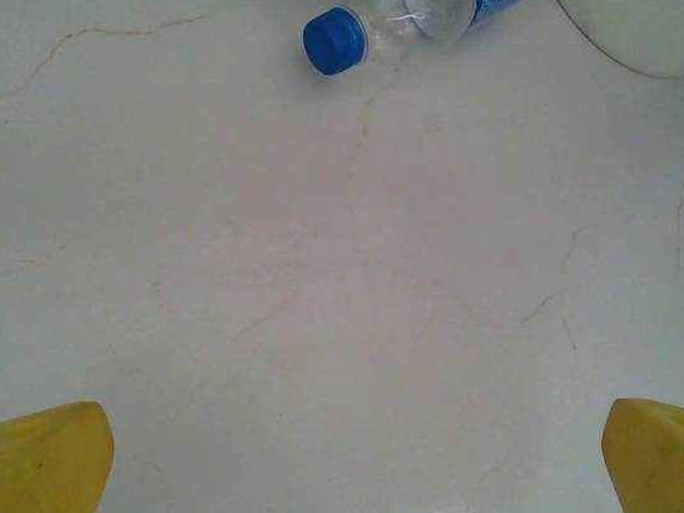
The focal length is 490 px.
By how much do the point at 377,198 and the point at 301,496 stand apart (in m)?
0.159

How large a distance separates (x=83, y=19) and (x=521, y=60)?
11.14 inches

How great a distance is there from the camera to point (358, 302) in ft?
0.867

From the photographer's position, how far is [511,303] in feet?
0.989

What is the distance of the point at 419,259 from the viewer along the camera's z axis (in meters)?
0.284

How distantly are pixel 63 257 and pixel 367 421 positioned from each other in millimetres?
163

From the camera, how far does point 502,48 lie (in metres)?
0.347

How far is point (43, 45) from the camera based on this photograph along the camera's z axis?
0.232 metres

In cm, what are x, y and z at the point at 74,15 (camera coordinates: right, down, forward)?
(-13.3, -11.9, 24.0)

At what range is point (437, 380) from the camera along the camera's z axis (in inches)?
10.70

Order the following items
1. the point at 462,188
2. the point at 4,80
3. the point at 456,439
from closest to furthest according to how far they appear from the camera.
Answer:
the point at 4,80 → the point at 456,439 → the point at 462,188

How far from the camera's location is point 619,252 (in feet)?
1.137

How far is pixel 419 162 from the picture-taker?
0.298 meters

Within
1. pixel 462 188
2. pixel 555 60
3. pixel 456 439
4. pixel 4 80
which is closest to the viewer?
pixel 4 80

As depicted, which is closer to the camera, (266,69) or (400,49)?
(266,69)

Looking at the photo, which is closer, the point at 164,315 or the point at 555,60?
the point at 164,315

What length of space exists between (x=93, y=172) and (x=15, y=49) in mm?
68

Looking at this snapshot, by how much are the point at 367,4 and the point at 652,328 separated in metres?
0.289

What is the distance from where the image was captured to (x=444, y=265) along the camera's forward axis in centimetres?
28.9

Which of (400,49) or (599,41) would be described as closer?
(400,49)

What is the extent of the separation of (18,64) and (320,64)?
14.5 centimetres

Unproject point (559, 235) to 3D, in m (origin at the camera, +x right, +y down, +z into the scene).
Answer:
(0.146, -0.014, 0.328)

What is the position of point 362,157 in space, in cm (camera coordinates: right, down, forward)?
(1.2, -5.8, 28.4)
